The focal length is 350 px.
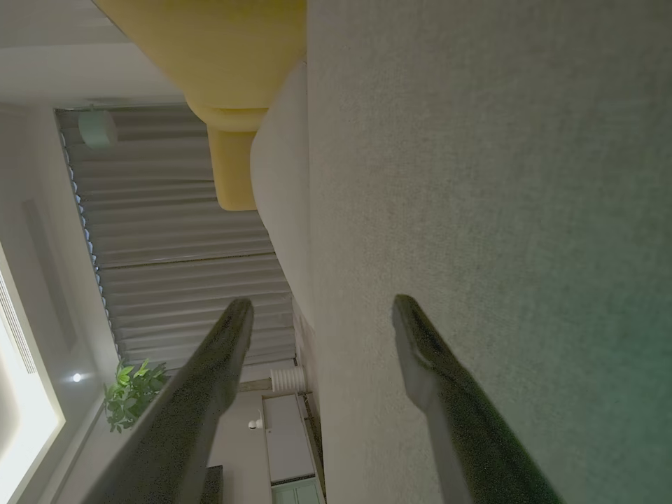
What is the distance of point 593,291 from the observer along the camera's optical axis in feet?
0.295

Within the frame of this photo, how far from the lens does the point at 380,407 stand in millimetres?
214

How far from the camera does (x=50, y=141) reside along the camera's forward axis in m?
3.109

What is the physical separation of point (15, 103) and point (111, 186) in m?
0.962

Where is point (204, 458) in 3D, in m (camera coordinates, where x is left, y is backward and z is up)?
(0.027, -0.064, -0.041)

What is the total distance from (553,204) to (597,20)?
43 mm

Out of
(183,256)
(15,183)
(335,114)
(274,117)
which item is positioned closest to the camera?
(335,114)

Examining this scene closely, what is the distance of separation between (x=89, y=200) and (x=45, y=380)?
68.92 inches

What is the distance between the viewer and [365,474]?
0.249m

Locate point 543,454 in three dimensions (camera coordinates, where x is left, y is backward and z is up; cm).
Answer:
(-6.6, -10.7, -6.5)

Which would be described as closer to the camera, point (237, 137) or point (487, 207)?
point (487, 207)

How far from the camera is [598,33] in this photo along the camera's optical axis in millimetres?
83

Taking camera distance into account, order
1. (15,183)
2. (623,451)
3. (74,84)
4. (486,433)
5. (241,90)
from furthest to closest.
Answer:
1. (15,183)
2. (74,84)
3. (241,90)
4. (623,451)
5. (486,433)

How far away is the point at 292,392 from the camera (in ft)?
10.637

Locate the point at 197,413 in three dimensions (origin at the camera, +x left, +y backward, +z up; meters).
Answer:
(0.028, -0.066, -0.033)

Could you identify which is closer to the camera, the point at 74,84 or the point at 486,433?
the point at 486,433

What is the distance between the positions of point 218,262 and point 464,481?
398.2cm

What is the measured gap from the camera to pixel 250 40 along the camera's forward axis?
601 millimetres

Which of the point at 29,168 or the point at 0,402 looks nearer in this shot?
the point at 0,402

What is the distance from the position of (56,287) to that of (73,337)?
1.933ft

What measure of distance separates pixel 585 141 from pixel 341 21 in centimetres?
20.2

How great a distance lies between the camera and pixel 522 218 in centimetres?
10.9

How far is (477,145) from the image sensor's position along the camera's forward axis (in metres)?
0.122
